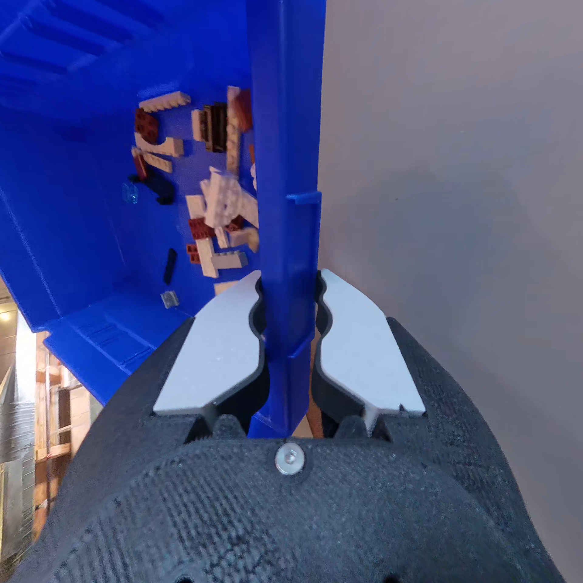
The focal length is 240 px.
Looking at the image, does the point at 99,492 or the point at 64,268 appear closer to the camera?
the point at 99,492

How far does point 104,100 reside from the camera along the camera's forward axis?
0.179 m

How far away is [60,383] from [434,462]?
5787mm

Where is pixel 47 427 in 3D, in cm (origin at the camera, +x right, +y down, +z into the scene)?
(-342.8, 192.0, 344.1)

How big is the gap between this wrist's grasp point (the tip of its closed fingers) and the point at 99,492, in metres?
0.114

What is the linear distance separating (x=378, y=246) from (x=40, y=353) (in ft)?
14.113

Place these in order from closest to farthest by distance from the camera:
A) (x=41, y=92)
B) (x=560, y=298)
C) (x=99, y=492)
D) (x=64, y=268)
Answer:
(x=99, y=492), (x=560, y=298), (x=41, y=92), (x=64, y=268)

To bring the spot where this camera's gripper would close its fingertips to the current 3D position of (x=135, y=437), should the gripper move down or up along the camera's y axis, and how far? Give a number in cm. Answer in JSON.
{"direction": "down", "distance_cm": 4.3}

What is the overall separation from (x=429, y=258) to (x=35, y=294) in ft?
1.173

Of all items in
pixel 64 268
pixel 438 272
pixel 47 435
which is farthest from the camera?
pixel 47 435

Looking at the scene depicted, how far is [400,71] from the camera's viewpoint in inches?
5.60

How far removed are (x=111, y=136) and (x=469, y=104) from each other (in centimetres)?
27.1

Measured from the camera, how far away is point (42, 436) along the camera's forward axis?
327.7 centimetres

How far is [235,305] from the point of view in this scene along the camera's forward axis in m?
0.101

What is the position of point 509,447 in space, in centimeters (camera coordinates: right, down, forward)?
(11.6, 8.3, 13.0)

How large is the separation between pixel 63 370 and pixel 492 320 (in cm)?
580.6

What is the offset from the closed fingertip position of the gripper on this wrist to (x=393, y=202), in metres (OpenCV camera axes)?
(0.070, -0.051, 0.022)

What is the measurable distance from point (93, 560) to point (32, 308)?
313mm

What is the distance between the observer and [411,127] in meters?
0.144

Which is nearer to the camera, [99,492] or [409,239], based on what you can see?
[99,492]

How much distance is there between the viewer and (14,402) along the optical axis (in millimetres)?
2423

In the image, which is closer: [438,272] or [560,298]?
[560,298]

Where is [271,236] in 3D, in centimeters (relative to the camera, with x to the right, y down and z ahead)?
(-0.8, -2.3, 10.1)

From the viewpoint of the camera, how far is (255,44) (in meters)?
0.077

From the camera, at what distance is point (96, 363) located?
21.1 centimetres

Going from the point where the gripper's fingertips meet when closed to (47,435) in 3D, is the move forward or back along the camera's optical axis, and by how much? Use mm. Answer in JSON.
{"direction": "forward", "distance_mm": 3261}

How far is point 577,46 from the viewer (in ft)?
0.277
